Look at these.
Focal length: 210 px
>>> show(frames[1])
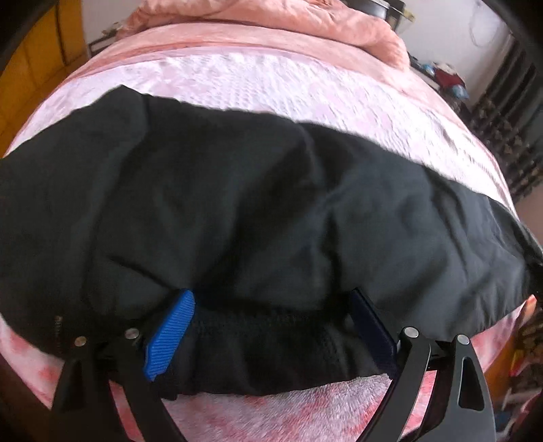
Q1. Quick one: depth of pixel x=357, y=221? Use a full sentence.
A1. Pixel x=357, y=221 appears at a camera distance of 0.118 meters.

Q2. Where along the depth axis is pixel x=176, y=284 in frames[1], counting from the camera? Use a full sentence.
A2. From where the picture was taken, pixel x=176, y=284 in frames[1] is about 0.102 meters away.

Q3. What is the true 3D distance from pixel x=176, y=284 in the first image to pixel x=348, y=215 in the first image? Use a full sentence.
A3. The real-world distance between pixel x=176, y=284 in the first image and pixel x=348, y=215 in the first image is approximately 0.105 meters.

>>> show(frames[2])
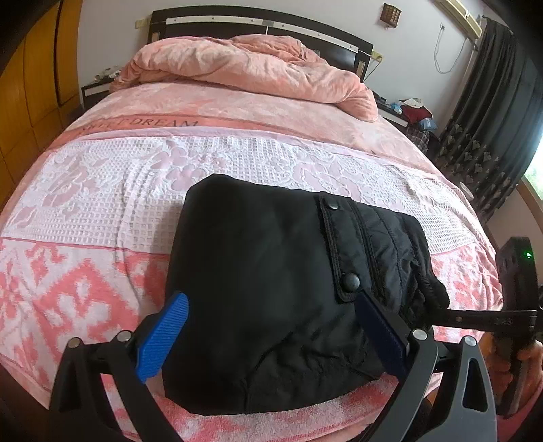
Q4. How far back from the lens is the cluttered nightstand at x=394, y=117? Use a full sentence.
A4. Relative to the camera, the cluttered nightstand at x=394, y=117 sits at a depth of 1.548 meters.

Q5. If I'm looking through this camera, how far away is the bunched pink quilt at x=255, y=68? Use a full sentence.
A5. The distance from the camera to the bunched pink quilt at x=255, y=68 is 0.685 meters.

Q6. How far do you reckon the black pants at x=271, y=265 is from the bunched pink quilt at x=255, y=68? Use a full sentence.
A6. The actual distance between the black pants at x=271, y=265 and the bunched pink quilt at x=255, y=68 is close to 0.885 meters.

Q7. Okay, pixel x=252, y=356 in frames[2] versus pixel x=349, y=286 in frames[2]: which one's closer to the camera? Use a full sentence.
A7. Measured from the camera, the closer of pixel x=252, y=356 in frames[2] and pixel x=349, y=286 in frames[2] is pixel x=252, y=356 in frames[2].

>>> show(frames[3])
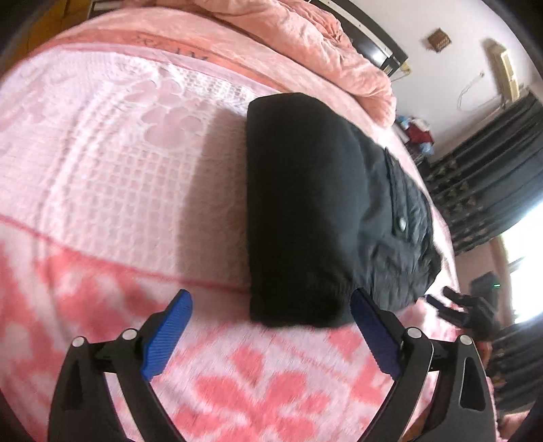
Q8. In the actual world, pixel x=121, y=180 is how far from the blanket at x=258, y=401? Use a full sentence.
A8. The distance separating pixel x=121, y=180 and the blanket at x=258, y=401 is roughly 0.218 meters.

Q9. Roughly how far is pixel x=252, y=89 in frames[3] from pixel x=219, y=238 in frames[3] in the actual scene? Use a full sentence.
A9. The Euclidean distance from pixel x=252, y=89 in frames[3] to pixel x=219, y=238 in frames[3] measures 0.285 meters.

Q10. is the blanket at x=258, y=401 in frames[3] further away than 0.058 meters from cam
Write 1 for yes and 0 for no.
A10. 1

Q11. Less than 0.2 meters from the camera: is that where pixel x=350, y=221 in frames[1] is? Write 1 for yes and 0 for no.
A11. 1

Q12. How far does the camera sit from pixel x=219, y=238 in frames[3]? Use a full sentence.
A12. The camera is separated from pixel x=219, y=238 in frames[3] by 0.173 meters.

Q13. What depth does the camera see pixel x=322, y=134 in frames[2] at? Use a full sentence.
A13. The depth of pixel x=322, y=134 in frames[2] is 0.589 meters.

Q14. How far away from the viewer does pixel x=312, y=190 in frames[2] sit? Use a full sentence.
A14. Seen from the camera, pixel x=312, y=190 in frames[2] lies at a depth of 0.389 meters.

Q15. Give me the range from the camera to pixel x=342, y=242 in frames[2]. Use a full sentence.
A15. Measured from the camera, pixel x=342, y=242 in frames[2] is 0.197 meters away.

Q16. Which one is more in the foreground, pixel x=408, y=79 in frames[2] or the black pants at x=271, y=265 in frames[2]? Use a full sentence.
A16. Measured from the camera, the closer of pixel x=408, y=79 in frames[2] and the black pants at x=271, y=265 in frames[2] is the black pants at x=271, y=265 in frames[2].

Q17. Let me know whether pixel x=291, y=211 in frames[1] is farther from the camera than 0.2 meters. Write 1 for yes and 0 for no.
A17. 0

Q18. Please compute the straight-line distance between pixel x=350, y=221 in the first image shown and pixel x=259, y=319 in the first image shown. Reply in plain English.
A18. Straight-line distance, pixel x=350, y=221 in the first image shown to pixel x=259, y=319 in the first image shown: 0.077 meters.

